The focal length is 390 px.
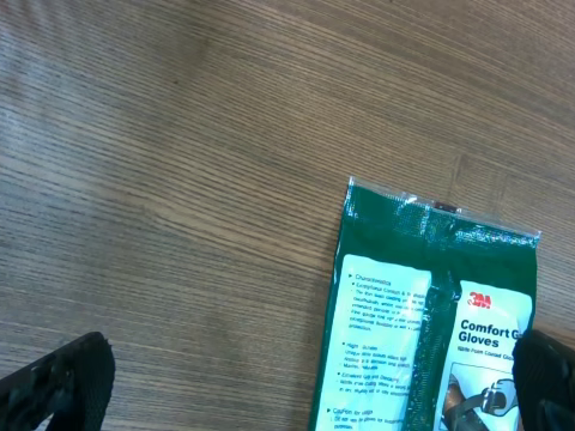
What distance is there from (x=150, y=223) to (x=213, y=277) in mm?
42

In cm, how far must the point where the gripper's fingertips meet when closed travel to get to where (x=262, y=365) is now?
12.1

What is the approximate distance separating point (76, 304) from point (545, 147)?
300 millimetres

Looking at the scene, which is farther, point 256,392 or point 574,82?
point 574,82

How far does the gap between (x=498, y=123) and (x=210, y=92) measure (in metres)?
0.186

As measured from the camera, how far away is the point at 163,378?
19.6cm

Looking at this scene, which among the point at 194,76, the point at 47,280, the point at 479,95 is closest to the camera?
the point at 47,280

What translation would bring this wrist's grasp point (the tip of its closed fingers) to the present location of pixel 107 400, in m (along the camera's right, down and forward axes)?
(-0.049, 0.010, 0.000)

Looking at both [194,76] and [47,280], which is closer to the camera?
[47,280]

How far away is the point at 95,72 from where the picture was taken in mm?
201

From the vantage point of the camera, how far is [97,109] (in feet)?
0.655

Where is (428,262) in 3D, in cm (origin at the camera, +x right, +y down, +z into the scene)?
(8.1, 2.7, 21.9)

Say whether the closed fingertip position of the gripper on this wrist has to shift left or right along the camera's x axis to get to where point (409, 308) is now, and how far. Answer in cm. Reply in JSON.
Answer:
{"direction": "right", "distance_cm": 6.1}

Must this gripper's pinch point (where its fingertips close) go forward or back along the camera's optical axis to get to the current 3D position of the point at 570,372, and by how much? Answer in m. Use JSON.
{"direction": "back", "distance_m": 0.024}

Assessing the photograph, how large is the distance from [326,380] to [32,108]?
19.6 cm

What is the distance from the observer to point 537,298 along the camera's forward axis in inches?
9.63

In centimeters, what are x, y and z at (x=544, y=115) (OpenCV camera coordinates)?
(18.0, -7.0, 25.7)

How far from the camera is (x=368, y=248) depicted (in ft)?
0.705

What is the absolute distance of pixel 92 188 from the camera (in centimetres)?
19.6

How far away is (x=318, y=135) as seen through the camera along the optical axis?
22.2cm

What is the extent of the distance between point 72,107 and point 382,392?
0.706 feet

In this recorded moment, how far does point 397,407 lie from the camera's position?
206 millimetres

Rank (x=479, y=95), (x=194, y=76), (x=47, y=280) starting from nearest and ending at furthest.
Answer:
1. (x=47, y=280)
2. (x=194, y=76)
3. (x=479, y=95)

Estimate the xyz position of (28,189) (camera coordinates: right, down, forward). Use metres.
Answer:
(-0.121, -0.012, 0.191)

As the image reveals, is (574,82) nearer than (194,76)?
No

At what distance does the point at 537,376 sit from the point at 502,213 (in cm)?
18.9

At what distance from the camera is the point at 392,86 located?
235 mm
